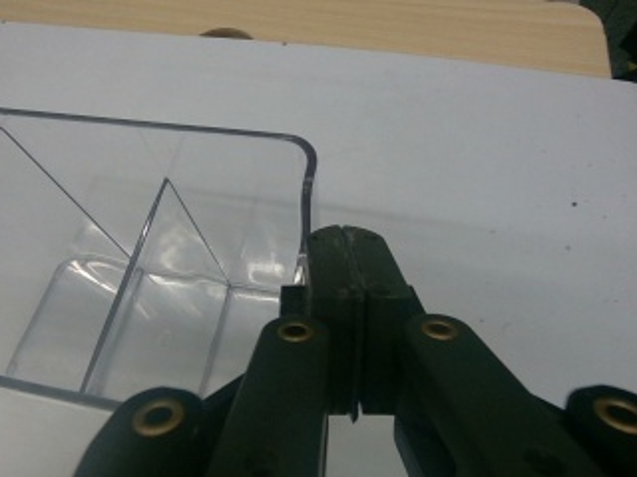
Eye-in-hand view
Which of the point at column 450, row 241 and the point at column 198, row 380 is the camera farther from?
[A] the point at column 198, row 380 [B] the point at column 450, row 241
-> B
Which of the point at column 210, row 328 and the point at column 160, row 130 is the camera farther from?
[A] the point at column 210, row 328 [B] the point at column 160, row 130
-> B
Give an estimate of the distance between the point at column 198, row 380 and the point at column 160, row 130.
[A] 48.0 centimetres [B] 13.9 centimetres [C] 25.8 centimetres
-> B
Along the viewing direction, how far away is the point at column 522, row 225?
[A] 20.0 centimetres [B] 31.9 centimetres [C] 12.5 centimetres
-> A
